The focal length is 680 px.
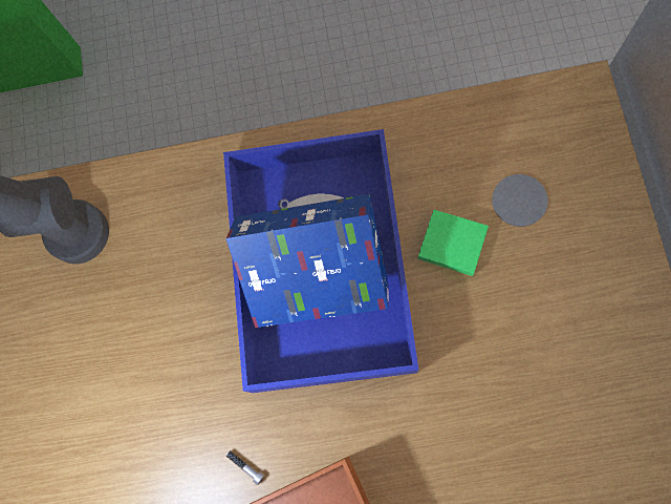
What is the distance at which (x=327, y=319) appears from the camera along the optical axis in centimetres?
109.2

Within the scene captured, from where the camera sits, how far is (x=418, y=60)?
2.048 metres

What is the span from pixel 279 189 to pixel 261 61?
1063mm

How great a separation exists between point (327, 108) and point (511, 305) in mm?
1126

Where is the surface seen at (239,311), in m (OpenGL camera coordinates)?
(-0.146, -0.090, -1.033)

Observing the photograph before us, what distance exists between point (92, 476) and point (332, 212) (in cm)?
56.5

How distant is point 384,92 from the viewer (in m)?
2.032

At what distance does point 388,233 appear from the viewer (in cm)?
111.8

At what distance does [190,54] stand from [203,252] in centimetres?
117.9

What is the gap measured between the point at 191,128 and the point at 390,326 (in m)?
1.210

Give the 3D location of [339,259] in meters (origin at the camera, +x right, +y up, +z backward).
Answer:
(0.005, -0.011, -0.968)

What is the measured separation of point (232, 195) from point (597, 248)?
585 mm

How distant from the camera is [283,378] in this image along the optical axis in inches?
42.33

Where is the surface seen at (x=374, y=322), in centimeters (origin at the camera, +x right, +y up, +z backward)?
(6.2, -11.3, -108.5)

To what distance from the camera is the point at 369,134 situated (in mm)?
1084

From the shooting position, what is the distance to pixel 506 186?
3.673 feet

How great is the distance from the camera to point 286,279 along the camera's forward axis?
99.0 cm

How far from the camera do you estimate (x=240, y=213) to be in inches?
44.73
